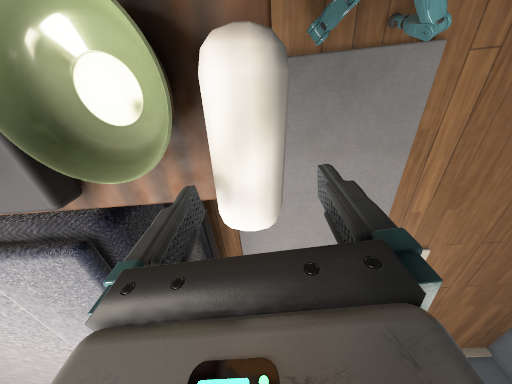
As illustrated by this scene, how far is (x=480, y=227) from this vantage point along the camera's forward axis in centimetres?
136.2

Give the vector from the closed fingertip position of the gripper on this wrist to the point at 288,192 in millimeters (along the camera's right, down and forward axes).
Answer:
(202, 4, 1038)

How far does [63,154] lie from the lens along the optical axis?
0.566ft

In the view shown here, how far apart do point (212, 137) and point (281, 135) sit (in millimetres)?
55

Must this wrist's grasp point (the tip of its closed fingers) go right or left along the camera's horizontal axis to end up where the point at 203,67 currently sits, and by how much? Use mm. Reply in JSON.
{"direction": "left", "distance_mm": 36}

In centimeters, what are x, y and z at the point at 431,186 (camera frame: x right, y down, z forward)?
(110.1, -3.4, 119.4)

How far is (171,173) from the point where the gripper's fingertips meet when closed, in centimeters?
12.3

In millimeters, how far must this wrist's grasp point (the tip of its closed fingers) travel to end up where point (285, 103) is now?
69

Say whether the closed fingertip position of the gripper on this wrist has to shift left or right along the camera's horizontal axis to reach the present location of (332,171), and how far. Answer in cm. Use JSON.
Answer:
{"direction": "right", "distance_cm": 5.0}

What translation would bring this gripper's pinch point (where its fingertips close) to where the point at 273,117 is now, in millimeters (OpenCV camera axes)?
(12, -53, -15)

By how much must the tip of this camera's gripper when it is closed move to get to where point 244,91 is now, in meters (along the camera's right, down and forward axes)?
(-0.009, -0.065, -0.028)

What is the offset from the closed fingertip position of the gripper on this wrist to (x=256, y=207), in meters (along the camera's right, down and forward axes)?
(-0.001, 0.015, 0.020)

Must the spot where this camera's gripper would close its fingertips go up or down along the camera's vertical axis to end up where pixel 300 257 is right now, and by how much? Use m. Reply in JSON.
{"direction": "down", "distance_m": 0.023}

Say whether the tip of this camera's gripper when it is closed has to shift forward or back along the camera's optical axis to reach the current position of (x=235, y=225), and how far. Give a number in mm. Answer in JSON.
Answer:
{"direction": "forward", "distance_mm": 36}

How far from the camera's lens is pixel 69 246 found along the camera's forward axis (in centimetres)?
46.7

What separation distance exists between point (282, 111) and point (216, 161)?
0.066 meters

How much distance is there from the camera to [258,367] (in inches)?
1.55

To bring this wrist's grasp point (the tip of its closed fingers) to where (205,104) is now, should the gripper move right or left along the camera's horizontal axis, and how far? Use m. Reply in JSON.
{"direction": "left", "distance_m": 0.038}

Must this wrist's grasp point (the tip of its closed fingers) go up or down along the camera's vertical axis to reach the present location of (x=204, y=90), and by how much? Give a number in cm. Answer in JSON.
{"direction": "up", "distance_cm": 7.1}

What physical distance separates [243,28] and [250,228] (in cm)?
15.5
